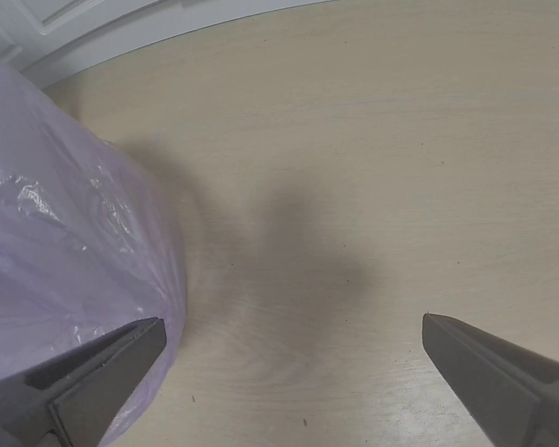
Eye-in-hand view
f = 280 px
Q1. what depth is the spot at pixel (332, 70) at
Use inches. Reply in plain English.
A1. It's about 13 inches away.

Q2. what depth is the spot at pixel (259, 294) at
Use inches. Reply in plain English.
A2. It's about 10 inches away.

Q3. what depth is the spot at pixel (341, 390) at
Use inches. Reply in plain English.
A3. It's about 8 inches away.

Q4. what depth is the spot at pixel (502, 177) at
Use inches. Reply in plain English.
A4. It's about 9 inches away.

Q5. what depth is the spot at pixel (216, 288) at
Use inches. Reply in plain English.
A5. It's about 10 inches away.

